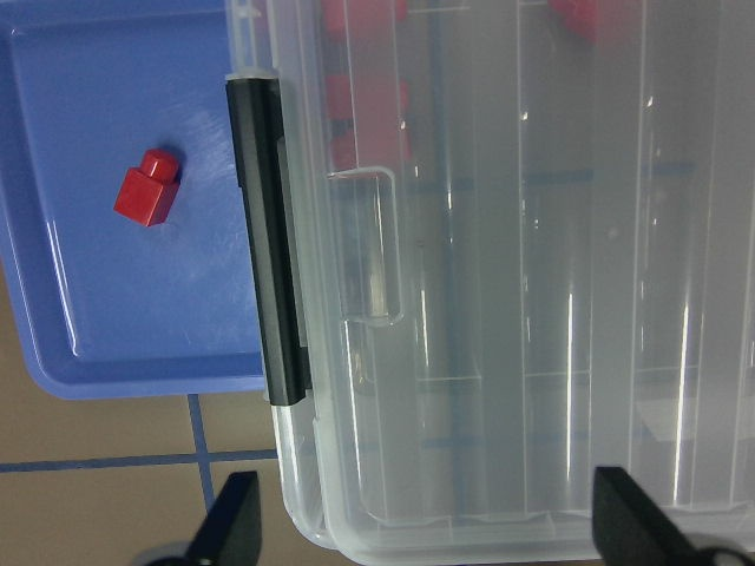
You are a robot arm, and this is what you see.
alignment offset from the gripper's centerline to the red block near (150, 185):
left 19.3cm and up 10.4cm
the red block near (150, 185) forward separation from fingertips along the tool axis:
27.6cm
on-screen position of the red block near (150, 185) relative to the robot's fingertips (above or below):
above
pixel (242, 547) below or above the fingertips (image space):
below
